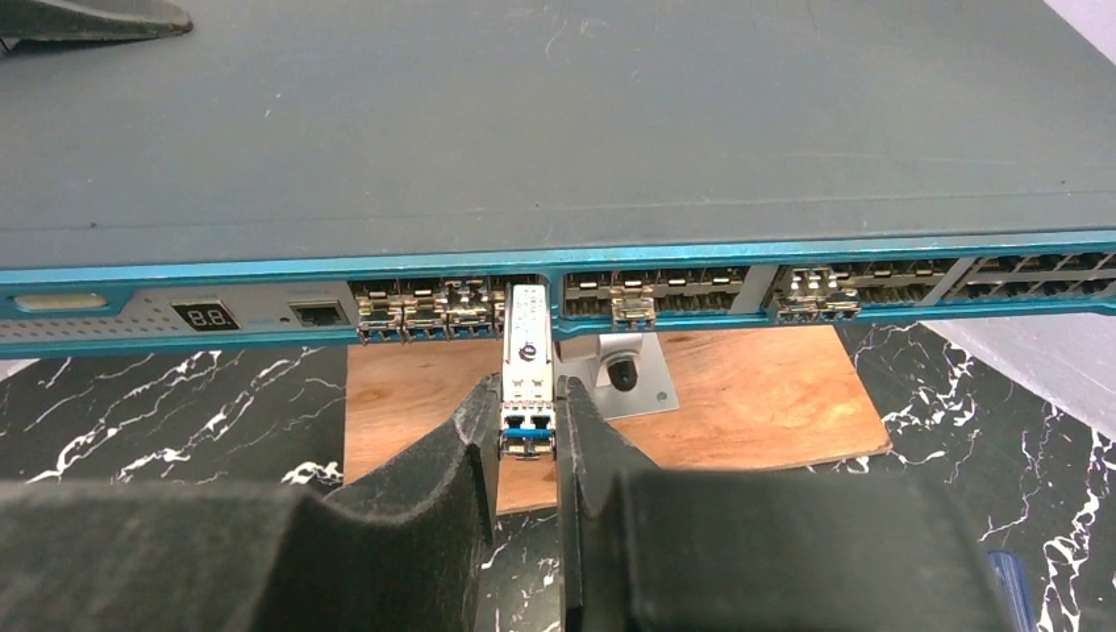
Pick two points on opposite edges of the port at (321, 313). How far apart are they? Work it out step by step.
Physical size ≈ 1.6 cm
Edges: (295, 315), (344, 313)
Size in pixels = √((344 - 295)² + (315 - 313)²) = 49 px
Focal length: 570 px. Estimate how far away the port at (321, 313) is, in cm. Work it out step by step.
Depth = focal length · physical size / size in pixels = 570 · 1.6 / 49 = 18.6 cm
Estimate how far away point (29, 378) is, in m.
0.476
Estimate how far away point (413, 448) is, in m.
0.096
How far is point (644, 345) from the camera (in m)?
0.501
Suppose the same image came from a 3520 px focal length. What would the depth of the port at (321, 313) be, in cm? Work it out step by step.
Depth = focal length · physical size / size in pixels = 3520 · 1.6 / 49 = 114.9 cm
